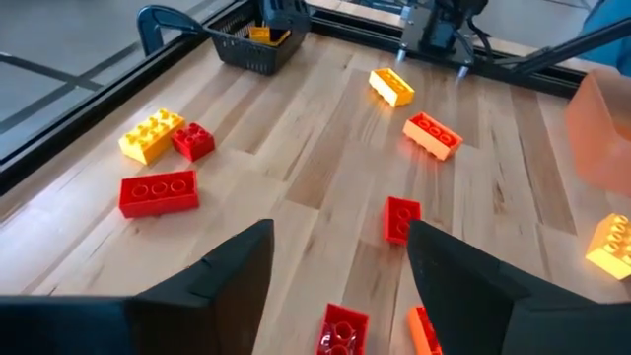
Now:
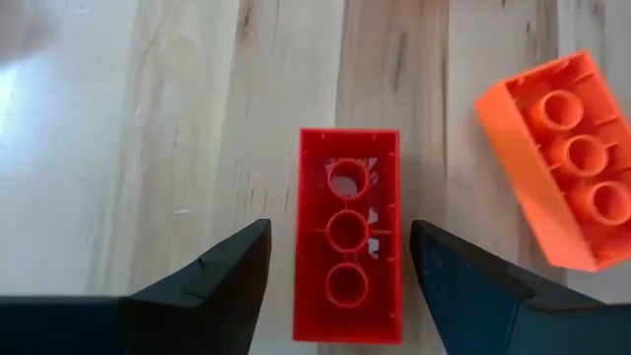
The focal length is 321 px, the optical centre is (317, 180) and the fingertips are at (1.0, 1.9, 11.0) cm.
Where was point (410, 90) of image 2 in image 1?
[378, 300]
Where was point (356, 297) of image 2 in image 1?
out of view
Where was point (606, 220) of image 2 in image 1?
out of view
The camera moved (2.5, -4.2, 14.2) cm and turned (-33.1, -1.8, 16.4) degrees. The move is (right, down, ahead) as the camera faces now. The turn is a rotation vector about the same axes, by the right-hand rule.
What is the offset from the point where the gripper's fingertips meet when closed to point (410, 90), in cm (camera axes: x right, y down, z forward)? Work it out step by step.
Match in image 1: (378, 300)
Lens distortion: small
Corrected for the turn = (378, 300) rotated by (33.1, 1.8, -16.4) degrees = (391, 88)
Parallax in x = 391 - 410 = -19 px
Pixels from centre = 391 - 317 = 74 px
Depth = (focal length * move right - pixels from centre * move ahead) / parallax = (321 * 2.5 - 74 * 14.2) / (-19) = (802.5 - 1050.8) / (-19) = -248.3 / (-19) = 13.1 cm
Right of the camera = (x - centre x) * depth / focal length = (410 - 317) * 13.1 / 321 = 3.8 cm
Down from the camera = (y - centre y) * depth / focal length = (90 - 180) * 13.1 / 321 = -3.7 cm
From the fingertips = (right, down, depth) - fingertips = (3.8, -3.7, 13.1) - (1.0, 1.9, 11.0) = (2.8, -5.6, 2.1) cm
Would the fingertips close on that exact spot? no
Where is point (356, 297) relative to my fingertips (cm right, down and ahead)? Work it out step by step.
Match in image 1: out of view, so can't triangulate
Depth by eye: about 9.9 cm
Right of the camera = (x - centre x) * depth / focal length = (356 - 317) * 9.9 / 321 = 1.2 cm
Down from the camera = (y - centre y) * depth / focal length = (297 - 180) * 9.9 / 321 = 3.6 cm
From the fingertips = (right, down, depth) - fingertips = (1.2, 3.6, 9.9) - (1.0, 1.9, 11.0) = (0.2, 1.7, -1.1) cm
Would the fingertips close on that exact spot? maybe
